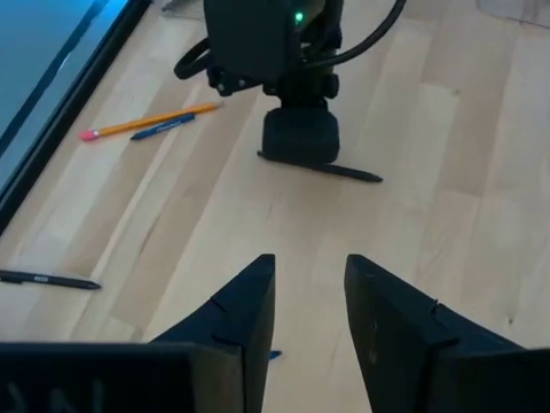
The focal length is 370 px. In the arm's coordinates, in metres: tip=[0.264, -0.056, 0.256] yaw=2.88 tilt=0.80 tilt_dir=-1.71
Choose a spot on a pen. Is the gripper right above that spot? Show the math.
Pen: pixel (338, 172)
Where the gripper would land: (325, 352)
Error right in the image: about 0.026 m
Error up in the image: about 0.187 m
Image right, in the arm's axes = (cos(yaw), sin(yaw)) = (cos(2.88), sin(2.88)) = (-0.966, 0.259)
Image up, in the arm's axes = (-sin(yaw), cos(yaw)) = (-0.259, -0.966)
Move = error right * image right + error up * image up = 0.026 * (-0.966, 0.259) + 0.187 * (-0.259, -0.966) = (-0.074, -0.174) m
New position = tip + move = (0.264, -0.056) + (-0.074, -0.174) = (0.190, -0.230) m
Length of the move = sqrt((-0.074)^2 + (-0.174)^2) = 0.189 m
Lined up (within 0.02 m)? 0.189 >= 0.02, so no
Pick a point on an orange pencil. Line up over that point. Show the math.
Orange pencil: pixel (156, 118)
Where the gripper would land: (325, 352)
Error right in the image: about -0.206 m
Error up in the image: about 0.292 m
Image right, in the arm's axes = (cos(yaw), sin(yaw)) = (cos(2.88), sin(2.88)) = (-0.966, 0.259)
Image up, in the arm's axes = (-sin(yaw), cos(yaw)) = (-0.259, -0.966)
Move = error right * image right + error up * image up = -0.206 * (-0.966, 0.259) + 0.292 * (-0.259, -0.966) = (0.123, -0.335) m
New position = tip + move = (0.264, -0.056) + (0.123, -0.335) = (0.387, -0.391) m
Length of the move = sqrt(0.123^2 + (-0.335)^2) = 0.357 m
Lined up already (within 0.02 m)? 0.357 >= 0.02, so no
